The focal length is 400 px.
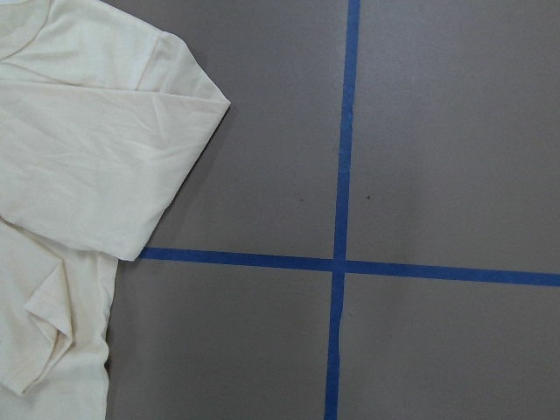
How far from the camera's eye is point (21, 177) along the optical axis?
35.2 centimetres

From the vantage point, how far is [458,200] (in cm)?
32.4

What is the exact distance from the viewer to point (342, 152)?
1.100 ft

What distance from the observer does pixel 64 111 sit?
0.36 metres

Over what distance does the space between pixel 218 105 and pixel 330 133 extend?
97 millimetres

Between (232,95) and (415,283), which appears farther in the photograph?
(232,95)

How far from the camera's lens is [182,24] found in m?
0.36

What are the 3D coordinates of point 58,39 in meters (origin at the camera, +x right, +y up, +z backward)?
(-0.202, 0.154, -0.366)

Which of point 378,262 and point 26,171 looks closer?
point 378,262

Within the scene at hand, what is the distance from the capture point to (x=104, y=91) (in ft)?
1.16

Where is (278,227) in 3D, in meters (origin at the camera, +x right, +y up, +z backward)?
(-0.002, -0.015, -0.333)

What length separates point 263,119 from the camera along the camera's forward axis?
344 mm

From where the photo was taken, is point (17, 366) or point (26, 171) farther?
point (26, 171)

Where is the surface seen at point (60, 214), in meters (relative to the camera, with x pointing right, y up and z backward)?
(-0.185, -0.005, -0.340)

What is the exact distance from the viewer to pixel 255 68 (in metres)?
0.35

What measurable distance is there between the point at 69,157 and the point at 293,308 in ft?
0.76

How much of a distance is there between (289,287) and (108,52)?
0.854ft

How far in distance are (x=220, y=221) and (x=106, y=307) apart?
0.12 m

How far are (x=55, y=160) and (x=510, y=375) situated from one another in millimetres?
410

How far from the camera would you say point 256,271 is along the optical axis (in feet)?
1.09

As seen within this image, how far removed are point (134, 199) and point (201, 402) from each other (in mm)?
173
